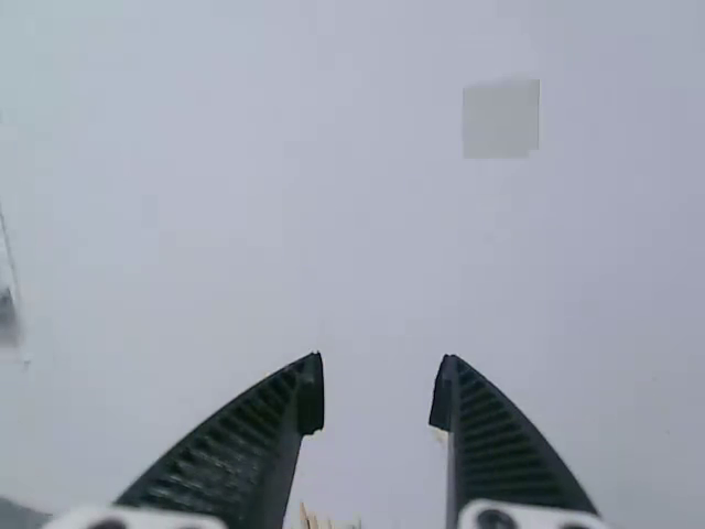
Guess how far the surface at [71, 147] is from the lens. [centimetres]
Roughly 45.7 cm from the viewpoint.
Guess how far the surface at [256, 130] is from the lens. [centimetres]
Roughly 41.5 cm from the viewpoint.
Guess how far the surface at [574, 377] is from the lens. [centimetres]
Roughly 39.3 cm from the viewpoint.
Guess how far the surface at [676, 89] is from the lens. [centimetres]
Roughly 32.7 cm from the viewpoint.
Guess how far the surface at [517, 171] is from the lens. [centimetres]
Roughly 36.9 cm from the viewpoint.
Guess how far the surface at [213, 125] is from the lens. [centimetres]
Roughly 42.2 cm from the viewpoint.
